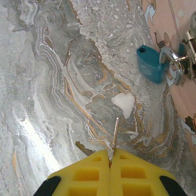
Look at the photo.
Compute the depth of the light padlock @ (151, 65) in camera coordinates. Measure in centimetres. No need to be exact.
About 11 cm.

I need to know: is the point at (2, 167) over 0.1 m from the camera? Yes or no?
yes

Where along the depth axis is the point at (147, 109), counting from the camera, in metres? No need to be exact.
Around 0.13 m.

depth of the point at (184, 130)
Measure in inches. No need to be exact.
About 5 in.

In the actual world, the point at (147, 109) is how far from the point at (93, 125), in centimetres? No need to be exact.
Around 5 cm, point to point.

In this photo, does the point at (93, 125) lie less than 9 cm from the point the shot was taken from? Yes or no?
no

